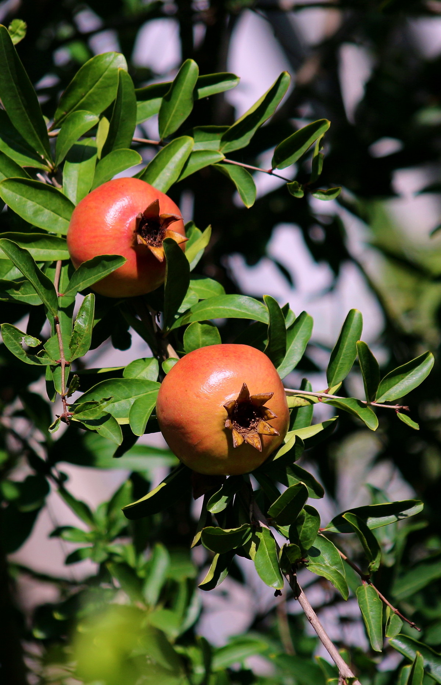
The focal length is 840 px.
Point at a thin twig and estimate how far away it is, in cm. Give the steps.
Position in the image: (338, 397)
Edges: (285, 389), (408, 408)
Size in pixels = sqrt((408 - 285)**2 + (408 - 389)**2) = 124 px
Physical size ~ 8.0 cm
Depth = focal length * physical size / size in pixels = 840 * 8.0 / 124 = 54.2 cm
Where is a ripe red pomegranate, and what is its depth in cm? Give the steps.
Position in the image: (223, 409)
Edges: (199, 472), (246, 346)
Size in pixels = sqrt((246 - 199)**2 + (472 - 346)**2) = 134 px
Physical size ~ 7.7 cm
Depth = focal length * physical size / size in pixels = 840 * 7.7 / 134 = 48.3 cm
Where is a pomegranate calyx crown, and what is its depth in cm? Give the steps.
Position in the image: (250, 418)
Edges: (245, 383), (251, 446)
Size in pixels = sqrt((251 - 245)**2 + (446 - 383)**2) = 63 px
Physical size ~ 3.6 cm
Depth = focal length * physical size / size in pixels = 840 * 3.6 / 63 = 48.0 cm
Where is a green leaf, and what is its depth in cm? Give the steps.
Position in the image: (376, 515)
Edges: (324, 529), (423, 505)
Size in pixels = sqrt((423 - 324)**2 + (529 - 505)**2) = 102 px
Physical size ~ 6.5 cm
Depth = focal length * physical size / size in pixels = 840 * 6.5 / 102 = 53.5 cm
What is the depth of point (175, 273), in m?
0.52
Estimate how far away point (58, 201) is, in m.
0.56
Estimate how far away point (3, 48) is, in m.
0.54
